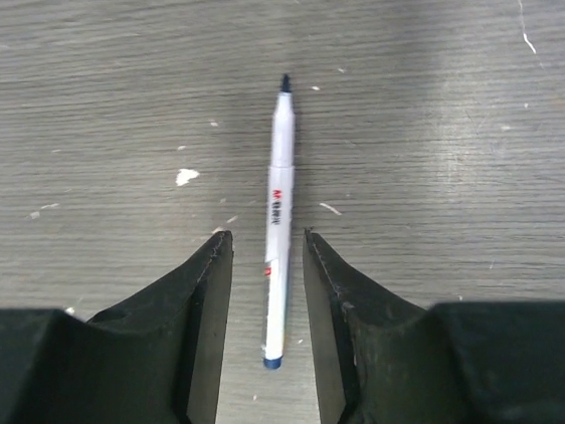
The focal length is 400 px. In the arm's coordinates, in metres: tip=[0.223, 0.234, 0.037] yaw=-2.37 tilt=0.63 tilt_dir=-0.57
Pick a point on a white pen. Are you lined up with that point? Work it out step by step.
White pen: at (280, 171)
Spot straight below the gripper: (273, 219)
Offset right in the image: about 0.003 m
Offset up in the image: about 0.022 m
Image right, in the arm's axes = (cos(yaw), sin(yaw)) = (cos(-2.37), sin(-2.37)) = (-0.717, -0.697)
Image up, in the arm's axes = (-sin(yaw), cos(yaw)) = (0.697, -0.717)
Move = offset right * image right + offset up * image up = 0.003 * (-0.717, -0.697) + 0.022 * (0.697, -0.717) = (0.013, -0.018) m
New position = tip + move = (0.223, 0.234) + (0.013, -0.018) = (0.236, 0.216) m
Distance to move = sqrt(0.013^2 + (-0.018)^2) = 0.022 m
Lined up (within 0.02 m)? 0.022 >= 0.02, so no
